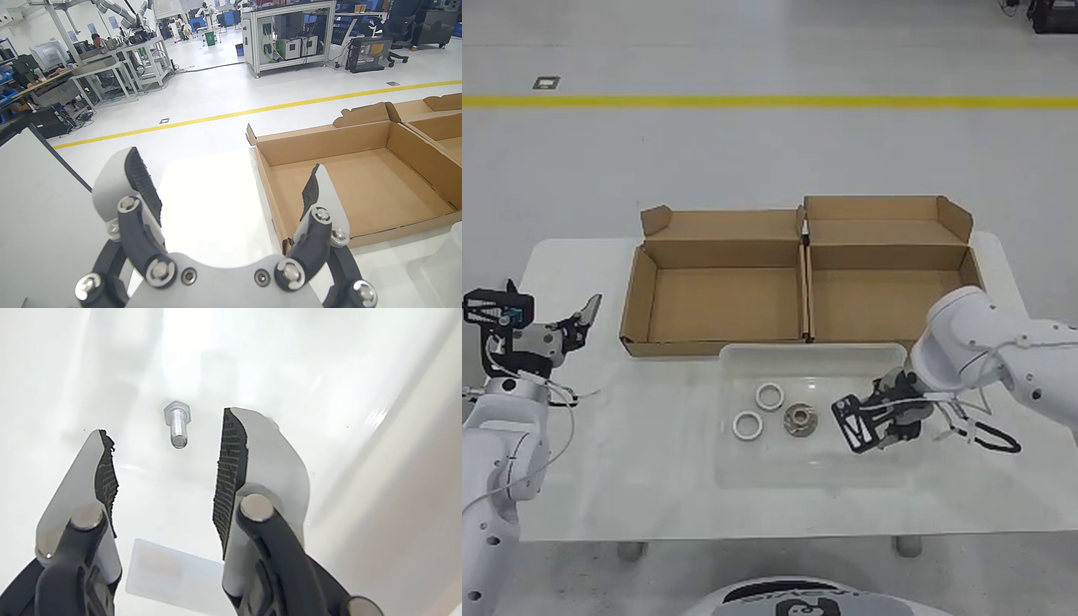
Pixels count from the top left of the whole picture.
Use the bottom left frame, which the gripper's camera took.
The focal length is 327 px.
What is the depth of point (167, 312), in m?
0.157
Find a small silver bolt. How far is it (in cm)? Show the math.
Location: (176, 426)
Opposite edges: (177, 400), (177, 448)
Size in the image = 448 − 400 = 48 px
True size ≈ 2.6 cm
Distance = focal length × true size / size in the image = 327 × 2.6 / 48 = 17.7 cm
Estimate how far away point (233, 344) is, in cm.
16.5
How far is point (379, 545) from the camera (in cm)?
17.4
